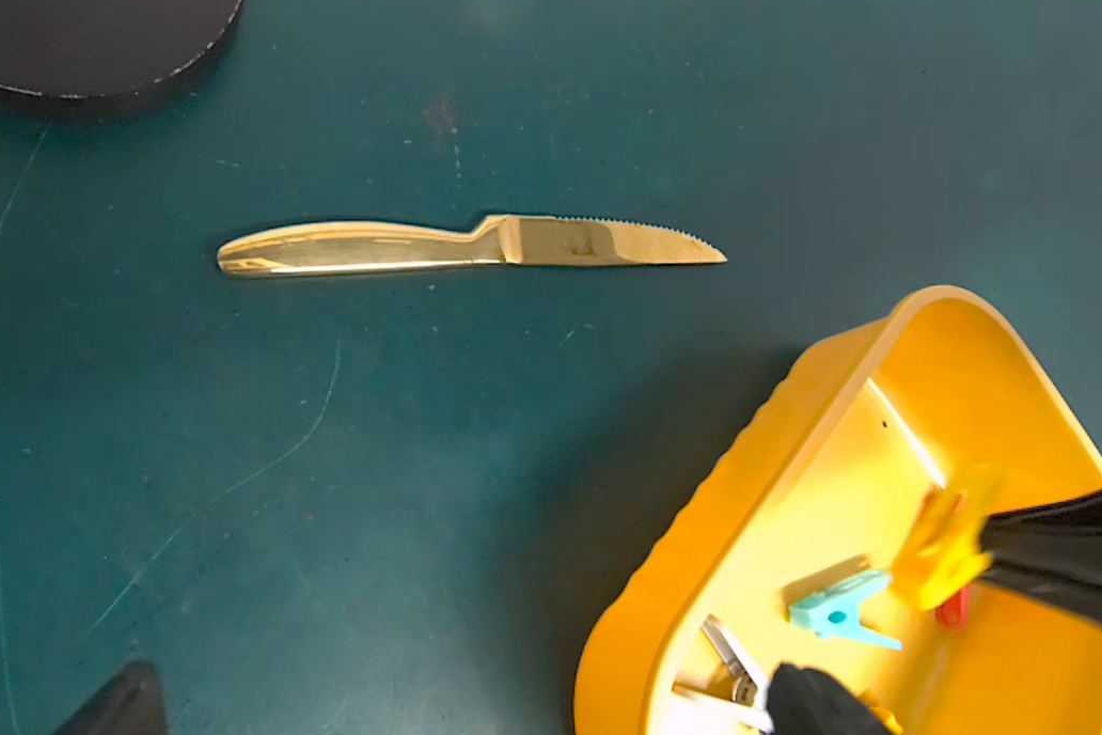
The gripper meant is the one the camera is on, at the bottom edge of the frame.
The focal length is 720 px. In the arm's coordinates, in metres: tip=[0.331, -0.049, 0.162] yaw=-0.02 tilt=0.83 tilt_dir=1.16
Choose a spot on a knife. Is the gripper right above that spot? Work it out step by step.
Knife: at (514, 239)
Where the gripper would land: (298, 606)
Gap right in the picture ≈ 0.076 m
Gap up in the picture ≈ 0.126 m
Picture right, in the arm's axes = (cos(yaw), sin(yaw)) = (cos(-0.02), sin(-0.02)) = (1.000, -0.020)
Picture up, in the arm's axes = (-sin(yaw), cos(yaw)) = (0.020, 1.000)
Move = gap right × picture right + gap up × picture up = 0.076 × (1.000, -0.020) + 0.126 × (0.020, 1.000) = (0.079, 0.124) m
New position = tip + move = (0.331, -0.049) + (0.079, 0.124) = (0.410, 0.075) m
Length of the move = √(0.079² + 0.124²) = 0.147 m
Lined up (within 0.02 m)? 0.147 ≥ 0.02, so no
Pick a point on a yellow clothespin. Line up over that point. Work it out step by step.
Yellow clothespin: at (941, 560)
Where the gripper would land: (298, 606)
Gap right in the picture ≈ 0.272 m
Gap up in the picture ≈ 0.009 m
Picture right, in the arm's axes = (cos(yaw), sin(yaw)) = (cos(-0.02), sin(-0.02)) = (1.000, -0.020)
Picture up, in the arm's axes = (-sin(yaw), cos(yaw)) = (0.020, 1.000)
Move = gap right × picture right + gap up × picture up = 0.272 × (1.000, -0.020) + 0.009 × (0.020, 1.000) = (0.272, 0.004) m
New position = tip + move = (0.331, -0.049) + (0.272, 0.004) = (0.603, -0.045) m
Length of the move = √(0.272² + 0.004²) = 0.272 m
Lined up already (within 0.02 m)? 0.272 ≥ 0.02, so no
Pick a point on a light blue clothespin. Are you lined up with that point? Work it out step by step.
Light blue clothespin: at (827, 613)
Where the gripper would land: (298, 606)
Gap right in the picture ≈ 0.211 m
Gap up in the picture ≈ -0.010 m
Picture right, in the arm's axes = (cos(yaw), sin(yaw)) = (cos(-0.02), sin(-0.02)) = (1.000, -0.020)
Picture up, in the arm's axes = (-sin(yaw), cos(yaw)) = (0.020, 1.000)
Move = gap right × picture right + gap up × picture up = 0.211 × (1.000, -0.020) + (-0.010) × (0.020, 1.000) = (0.211, -0.014) m
New position = tip + move = (0.331, -0.049) + (0.211, -0.014) = (0.542, -0.063) m
Length of the move = √(0.211² + (-0.014)²) = 0.211 m
Lined up (within 0.02 m)? 0.211 ≥ 0.02, so no
